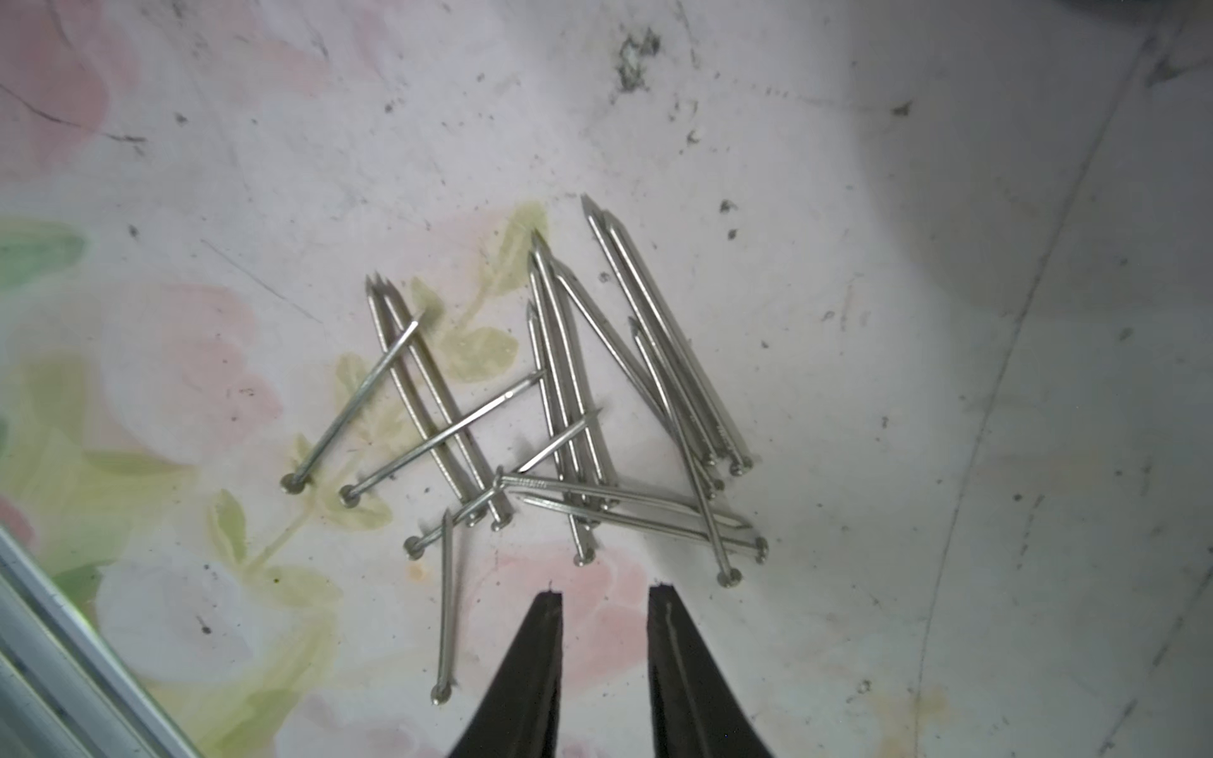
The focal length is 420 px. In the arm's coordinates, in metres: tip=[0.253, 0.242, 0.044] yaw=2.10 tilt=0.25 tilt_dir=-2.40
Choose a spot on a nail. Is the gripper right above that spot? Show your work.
Nail: pixel (292, 482)
Going straight down, the gripper lands at: (609, 528)
Error right in the picture ≈ -0.103 m
Error up in the picture ≈ 0.007 m
Picture right, in the arm's axes = (cos(yaw), sin(yaw)) = (cos(2.10), sin(2.10)) = (-0.505, 0.863)
Picture up, in the arm's axes = (-sin(yaw), cos(yaw)) = (-0.863, -0.505)
Move = error right · picture right + error up · picture up = -0.103 · (-0.505, 0.863) + 0.007 · (-0.863, -0.505) = (0.046, -0.092) m
New position = tip + move = (0.253, 0.242) + (0.046, -0.092) = (0.299, 0.150) m
Length of the move = √(0.046² + (-0.092)²) = 0.103 m
Lined up (within 0.02 m)? 0.103 ≥ 0.02, so no
